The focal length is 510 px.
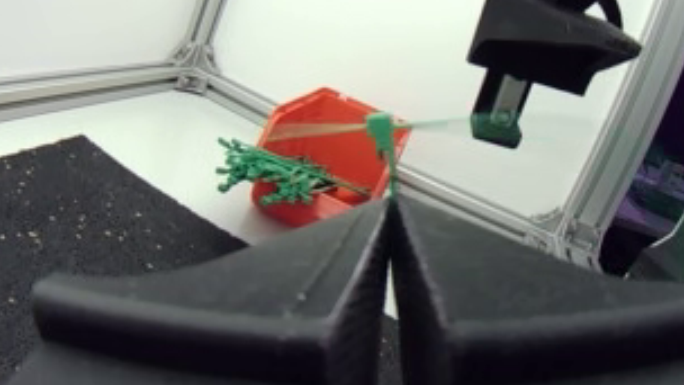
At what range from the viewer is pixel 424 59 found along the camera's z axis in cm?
77.9

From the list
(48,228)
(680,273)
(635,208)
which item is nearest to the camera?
(680,273)

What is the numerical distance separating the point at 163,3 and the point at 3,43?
1.022ft

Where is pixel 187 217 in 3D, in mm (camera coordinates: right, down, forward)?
(-155, 30, 501)

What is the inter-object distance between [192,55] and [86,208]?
1.602 ft

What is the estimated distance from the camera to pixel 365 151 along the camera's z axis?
0.714 meters

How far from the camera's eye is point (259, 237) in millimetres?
548

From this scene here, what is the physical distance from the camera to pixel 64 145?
50.4 cm

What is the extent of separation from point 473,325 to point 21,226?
431 mm

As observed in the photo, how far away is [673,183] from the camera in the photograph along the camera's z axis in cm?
157.4

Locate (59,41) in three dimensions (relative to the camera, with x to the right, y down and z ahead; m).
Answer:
(-0.383, -0.178, 0.589)

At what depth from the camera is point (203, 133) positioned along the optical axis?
2.410 ft

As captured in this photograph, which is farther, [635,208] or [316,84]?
[635,208]

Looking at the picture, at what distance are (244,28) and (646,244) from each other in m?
1.104

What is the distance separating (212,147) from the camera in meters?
0.702

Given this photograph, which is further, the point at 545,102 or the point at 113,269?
the point at 545,102

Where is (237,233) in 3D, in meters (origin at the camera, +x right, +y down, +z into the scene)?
(-0.111, 0.046, 0.539)

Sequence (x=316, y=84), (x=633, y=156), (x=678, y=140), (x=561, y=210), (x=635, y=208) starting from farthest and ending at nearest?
(x=678, y=140), (x=635, y=208), (x=316, y=84), (x=561, y=210), (x=633, y=156)

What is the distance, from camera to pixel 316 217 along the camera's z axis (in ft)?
1.824

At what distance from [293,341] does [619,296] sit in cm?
3.1

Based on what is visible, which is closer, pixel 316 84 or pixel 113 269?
pixel 113 269

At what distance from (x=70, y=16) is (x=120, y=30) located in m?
0.112

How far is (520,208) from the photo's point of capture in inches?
31.57
